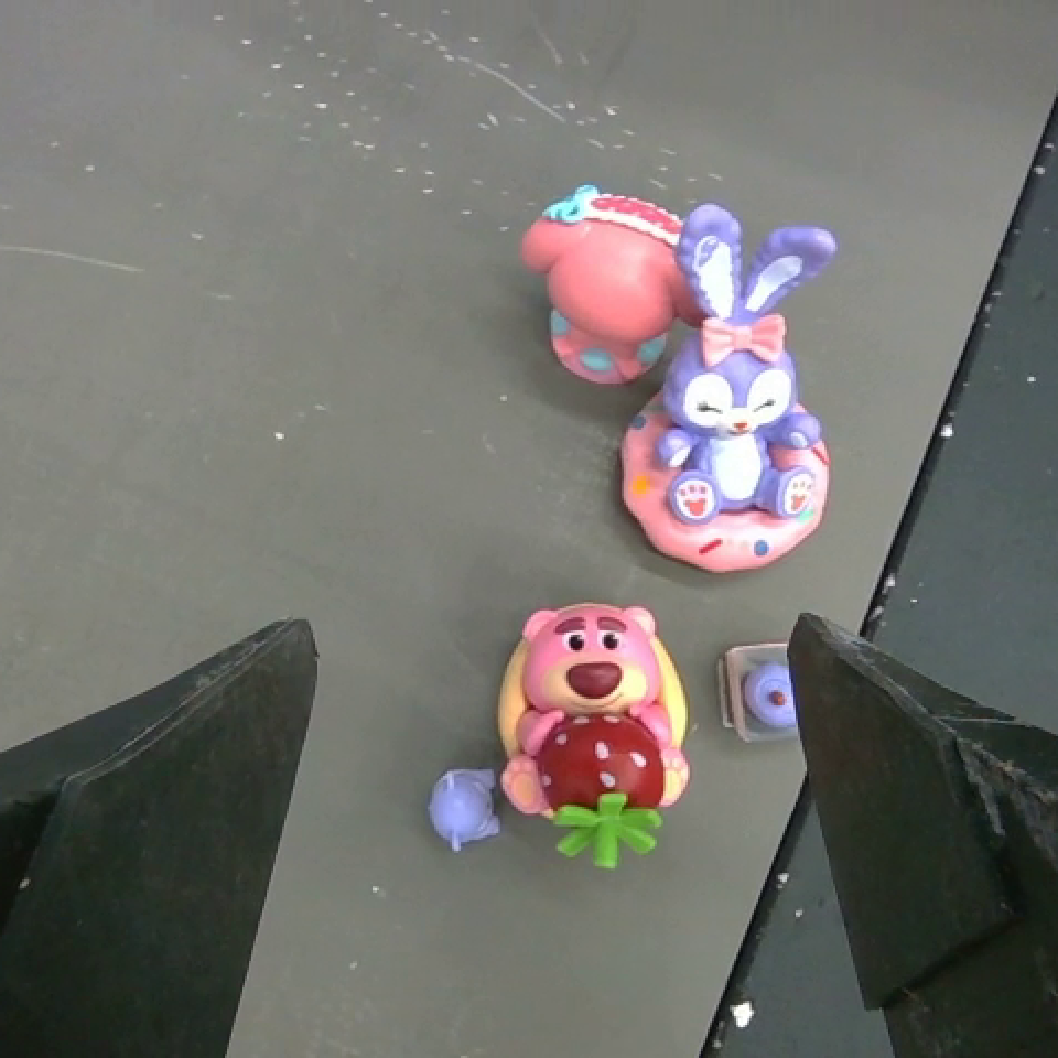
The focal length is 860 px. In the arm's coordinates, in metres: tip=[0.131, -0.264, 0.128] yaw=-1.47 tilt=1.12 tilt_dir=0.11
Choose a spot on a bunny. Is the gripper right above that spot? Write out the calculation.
Bunny: at (730, 386)
Where the gripper would land: (556, 678)
Offset right in the image ~ 0.047 m
Offset up in the image ~ 0.076 m
Image right, in the arm's axes = (cos(yaw), sin(yaw)) = (cos(-1.47), sin(-1.47)) = (0.101, -0.995)
Image up, in the arm's axes = (-sin(yaw), cos(yaw)) = (0.995, 0.101)
Move = offset right * image right + offset up * image up = 0.047 * (0.101, -0.995) + 0.076 * (0.995, 0.101) = (0.080, -0.039) m
Goal = tip + move = (0.131, -0.264) + (0.080, -0.039) = (0.211, -0.303) m
Distance to move = sqrt(0.080**2 + (-0.039)**2) = 0.089 m
Lined up (within 0.02 m)? 0.089 >= 0.02, so no
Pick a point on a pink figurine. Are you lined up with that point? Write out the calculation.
Pink figurine: at (602, 247)
Where the gripper would land: (556, 678)
Offset right in the image ~ 0.012 m
Offset up in the image ~ 0.113 m
Image right, in the arm's axes = (cos(yaw), sin(yaw)) = (cos(-1.47), sin(-1.47)) = (0.101, -0.995)
Image up, in the arm's axes = (-sin(yaw), cos(yaw)) = (0.995, 0.101)
Move = offset right * image right + offset up * image up = 0.012 * (0.101, -0.995) + 0.113 * (0.995, 0.101) = (0.114, -0.001) m
Goal = tip + move = (0.131, -0.264) + (0.114, -0.001) = (0.245, -0.265) m
Distance to move = sqrt(0.114**2 + (-0.001)**2) = 0.114 m
Lined up (within 0.02 m)? 0.114 >= 0.02, so no
